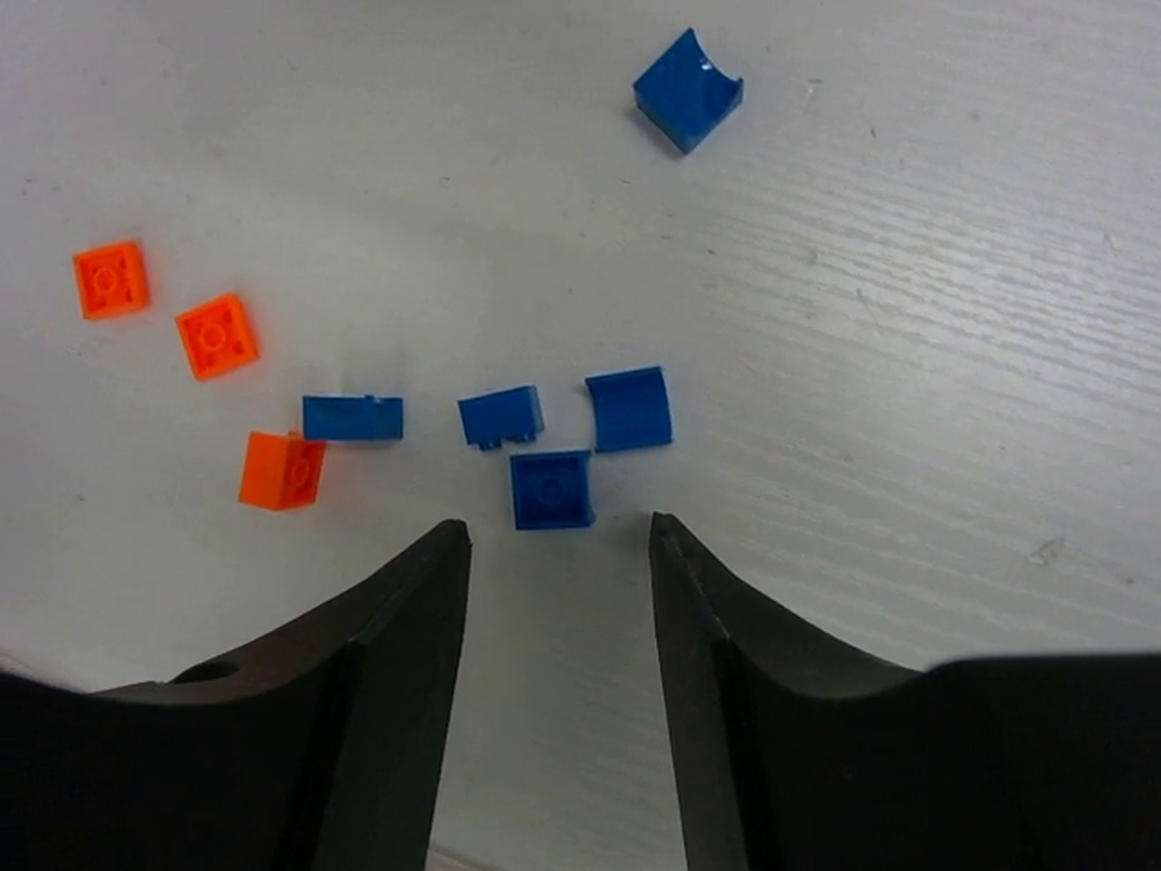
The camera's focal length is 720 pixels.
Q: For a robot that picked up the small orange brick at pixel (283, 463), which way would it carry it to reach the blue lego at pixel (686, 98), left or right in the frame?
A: Right.
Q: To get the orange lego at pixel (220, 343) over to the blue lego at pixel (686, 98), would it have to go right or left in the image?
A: Right.
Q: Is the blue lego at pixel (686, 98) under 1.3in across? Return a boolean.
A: True
